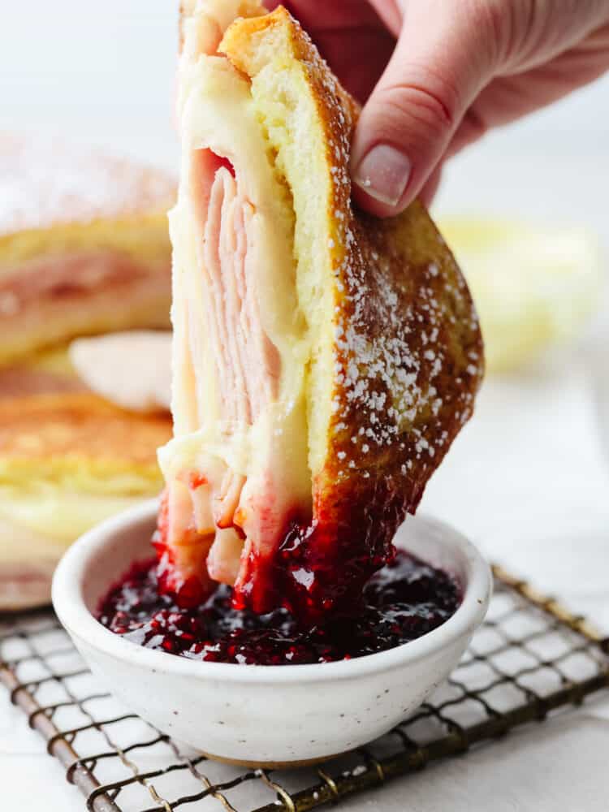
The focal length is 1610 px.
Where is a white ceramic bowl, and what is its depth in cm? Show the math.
Pixel: (264, 692)
Edges: (75, 643), (449, 672)
Apparent span = √((449 - 75)² + (672 - 643)²) = 375 px
Physical span ≈ 8.1 cm
Depth = focal length · physical span / apparent span = 1610 · 8.1 / 375 = 34.8 cm
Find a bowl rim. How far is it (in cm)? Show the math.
Pixel: (253, 671)
Edges: (55, 610), (477, 623)
Apparent span = √((477 - 55)² + (623 - 610)²) = 422 px
Physical span ≈ 9.2 cm
Depth = focal length · physical span / apparent span = 1610 · 9.2 / 422 = 35.1 cm
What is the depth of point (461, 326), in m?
0.39
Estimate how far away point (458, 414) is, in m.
0.38
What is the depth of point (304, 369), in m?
0.34
